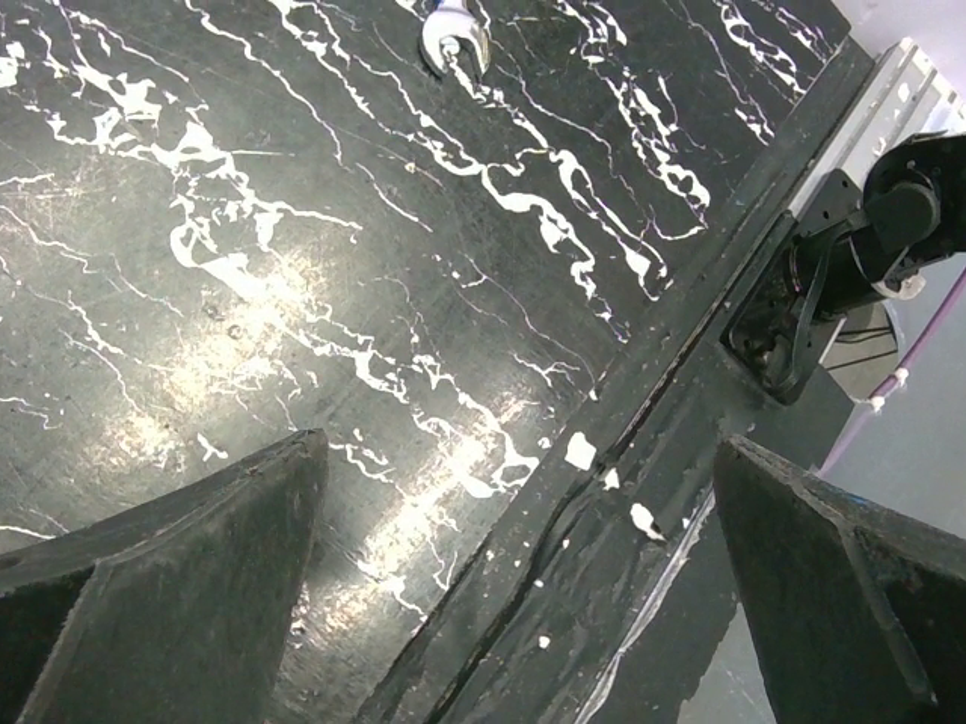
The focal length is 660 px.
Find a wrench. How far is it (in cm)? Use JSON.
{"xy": [453, 29], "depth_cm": 39.0}
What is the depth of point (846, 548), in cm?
8.9
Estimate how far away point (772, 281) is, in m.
0.46
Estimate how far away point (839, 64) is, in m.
0.56
